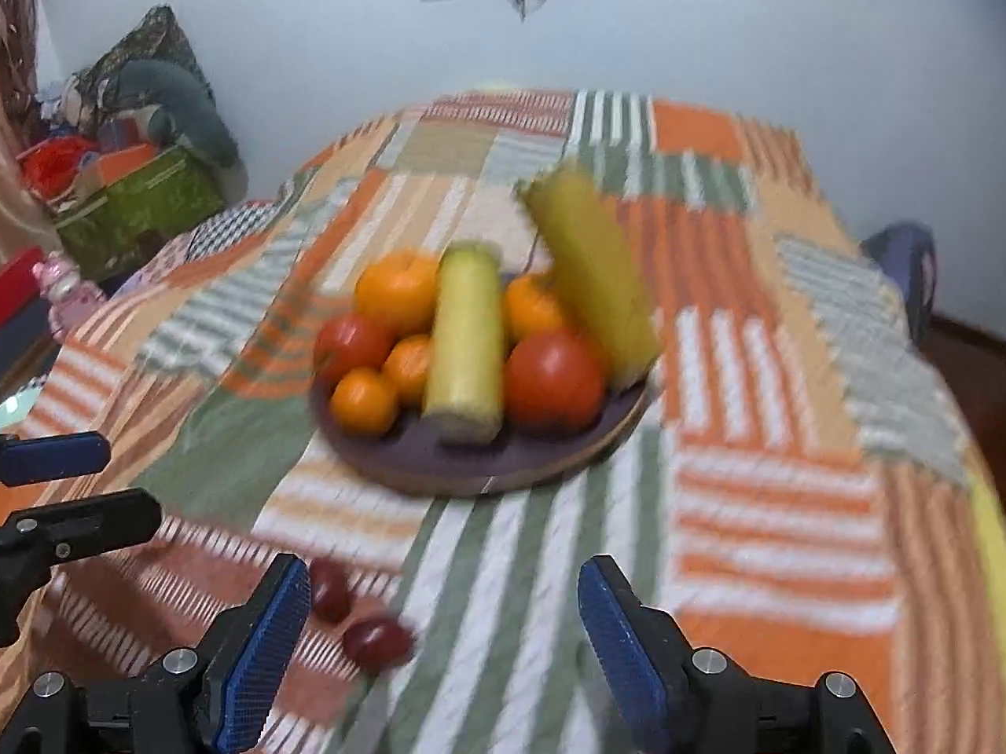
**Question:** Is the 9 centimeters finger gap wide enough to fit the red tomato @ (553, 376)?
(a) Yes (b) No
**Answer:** a

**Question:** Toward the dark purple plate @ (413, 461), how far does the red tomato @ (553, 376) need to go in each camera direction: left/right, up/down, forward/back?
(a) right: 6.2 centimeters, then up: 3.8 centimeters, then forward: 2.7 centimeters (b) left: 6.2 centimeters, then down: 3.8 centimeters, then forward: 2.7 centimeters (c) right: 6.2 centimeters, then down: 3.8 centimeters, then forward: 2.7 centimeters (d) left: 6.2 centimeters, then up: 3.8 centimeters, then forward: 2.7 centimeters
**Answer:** b

